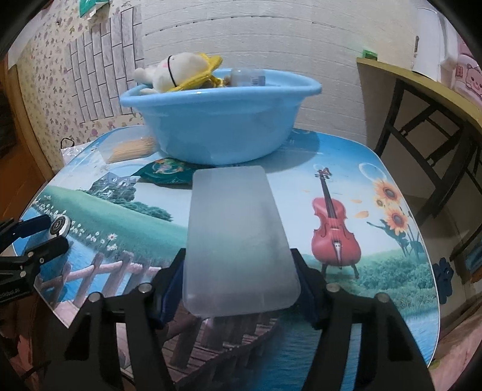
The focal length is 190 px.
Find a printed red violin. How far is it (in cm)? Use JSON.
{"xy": [335, 223], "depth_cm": 14.9}
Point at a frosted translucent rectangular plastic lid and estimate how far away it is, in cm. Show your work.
Position in the image: (238, 237)
Edge pixels: (186, 245), (286, 237)
Size in the image = √((286 - 186)² + (245 - 237)²) = 100 px
True size ≈ 6.0 cm
Depth = focal length · true size / size in the image = 190 · 6.0 / 100 = 11.4 cm
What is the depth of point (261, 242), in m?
0.105
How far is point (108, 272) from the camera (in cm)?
11.3
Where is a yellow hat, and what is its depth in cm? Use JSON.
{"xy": [215, 62], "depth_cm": 19.8}
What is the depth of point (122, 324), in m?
0.086
